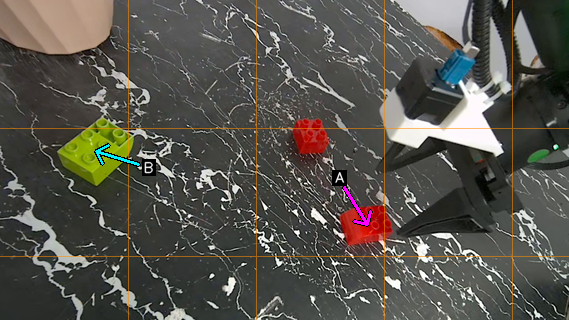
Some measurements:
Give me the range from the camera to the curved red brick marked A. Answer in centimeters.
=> Somewhere near 31.6 centimeters.
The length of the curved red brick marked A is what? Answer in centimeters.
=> I make the curved red brick marked A about 5.0 centimeters.
